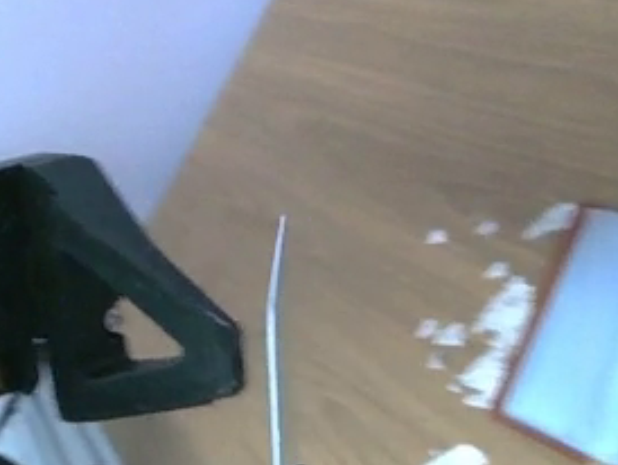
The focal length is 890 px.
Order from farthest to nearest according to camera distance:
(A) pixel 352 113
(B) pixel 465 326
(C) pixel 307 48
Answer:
(C) pixel 307 48
(A) pixel 352 113
(B) pixel 465 326

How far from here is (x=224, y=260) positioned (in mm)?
632

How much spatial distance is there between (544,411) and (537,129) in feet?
0.495

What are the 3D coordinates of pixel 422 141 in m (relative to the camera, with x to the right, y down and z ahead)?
(0.065, -0.053, 0.512)

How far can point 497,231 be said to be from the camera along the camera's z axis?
1.434 ft

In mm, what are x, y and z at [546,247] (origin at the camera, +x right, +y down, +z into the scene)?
(109, 7, 409)

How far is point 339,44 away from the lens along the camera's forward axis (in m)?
0.635

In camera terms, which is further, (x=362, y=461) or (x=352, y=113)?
(x=352, y=113)

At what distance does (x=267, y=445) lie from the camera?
504 mm

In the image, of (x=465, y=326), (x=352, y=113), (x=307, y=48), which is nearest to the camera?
(x=465, y=326)

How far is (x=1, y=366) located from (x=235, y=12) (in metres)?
0.608

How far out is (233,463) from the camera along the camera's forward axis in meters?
0.522

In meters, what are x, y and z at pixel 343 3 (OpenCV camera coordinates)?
(0.026, -0.171, 0.659)

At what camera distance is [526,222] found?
42.5cm

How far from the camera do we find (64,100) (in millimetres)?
744

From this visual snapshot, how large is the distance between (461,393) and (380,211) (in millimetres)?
140

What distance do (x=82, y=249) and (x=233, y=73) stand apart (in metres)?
0.581

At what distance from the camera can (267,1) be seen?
2.629 feet

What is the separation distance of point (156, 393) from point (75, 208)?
1.81 inches

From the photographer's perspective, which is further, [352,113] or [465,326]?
[352,113]

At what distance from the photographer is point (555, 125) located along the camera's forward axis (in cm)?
43.6

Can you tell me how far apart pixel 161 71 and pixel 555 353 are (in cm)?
50.6
